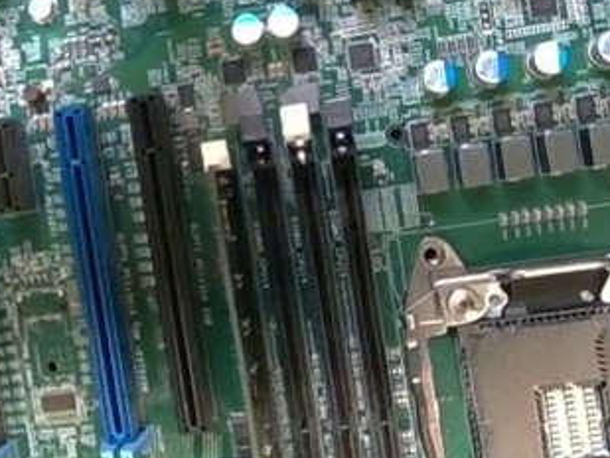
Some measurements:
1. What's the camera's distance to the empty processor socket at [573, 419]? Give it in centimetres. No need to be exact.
Approximately 21 centimetres.
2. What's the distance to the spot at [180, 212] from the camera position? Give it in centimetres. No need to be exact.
That's 21 centimetres.
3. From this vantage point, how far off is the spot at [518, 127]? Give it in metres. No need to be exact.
The camera is 0.21 metres from the spot at [518, 127].
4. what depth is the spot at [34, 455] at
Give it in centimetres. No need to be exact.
Approximately 22 centimetres.
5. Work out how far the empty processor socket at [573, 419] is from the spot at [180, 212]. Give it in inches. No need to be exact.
Around 4 inches.
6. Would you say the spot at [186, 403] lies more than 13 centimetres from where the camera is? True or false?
true
